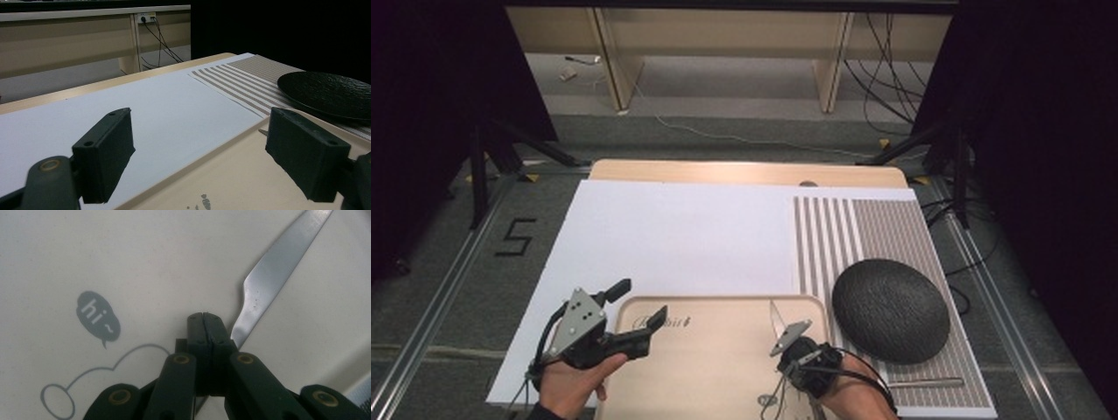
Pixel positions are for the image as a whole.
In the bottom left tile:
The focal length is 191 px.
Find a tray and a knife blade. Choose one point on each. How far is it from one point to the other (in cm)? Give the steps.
Tray: pixel (132, 255), depth ≈ 11.2 cm
Knife blade: pixel (272, 276), depth ≈ 11.6 cm
Difference across the image ≈ 8.5 cm
Depth difference = 11.6 - 11.2 = 0.4 cm
Total distance = sqrt(difference across the image^2 + depth difference^2) = sqrt(8.5^2 + 0.4^2) = 8.5 cm
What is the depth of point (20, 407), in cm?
10.3
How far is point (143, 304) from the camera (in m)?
0.111
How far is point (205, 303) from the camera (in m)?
0.113
